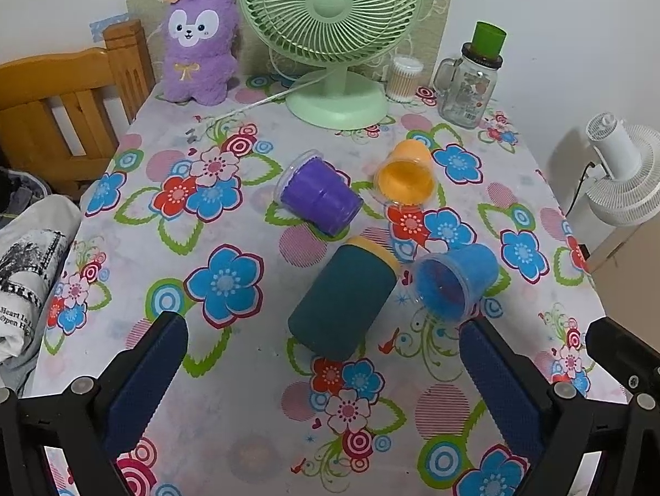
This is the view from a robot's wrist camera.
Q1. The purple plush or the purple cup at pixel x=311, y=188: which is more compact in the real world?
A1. The purple cup.

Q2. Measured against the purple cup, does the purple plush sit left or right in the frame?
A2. Left.

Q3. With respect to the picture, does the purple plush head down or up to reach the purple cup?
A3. Down.

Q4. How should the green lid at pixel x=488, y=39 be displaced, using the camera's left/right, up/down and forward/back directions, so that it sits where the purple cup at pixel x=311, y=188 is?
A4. 26.9 centimetres to the left, then 24.6 centimetres down, then 7.3 centimetres back.

